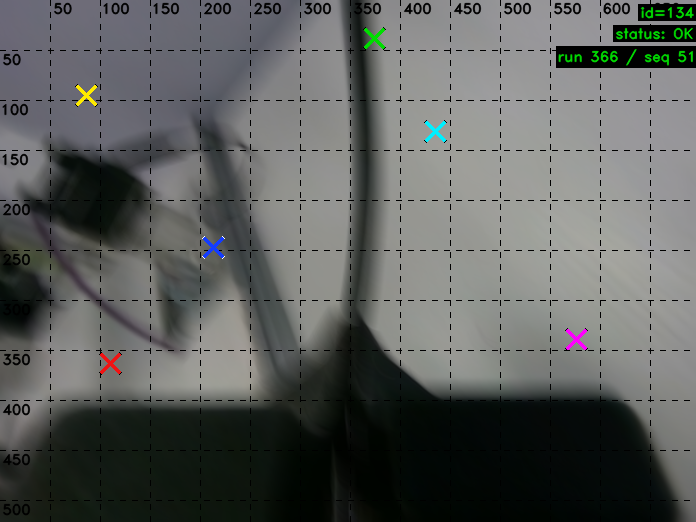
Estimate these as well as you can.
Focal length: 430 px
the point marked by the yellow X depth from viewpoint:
62.0cm
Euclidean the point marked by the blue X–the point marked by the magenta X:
37.8cm
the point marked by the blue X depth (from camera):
47.2cm
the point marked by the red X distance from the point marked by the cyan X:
49.6cm
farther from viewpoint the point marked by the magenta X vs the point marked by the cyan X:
the point marked by the cyan X
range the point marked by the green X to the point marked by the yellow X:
44.6cm
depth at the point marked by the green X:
45.5cm
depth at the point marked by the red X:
55.1cm
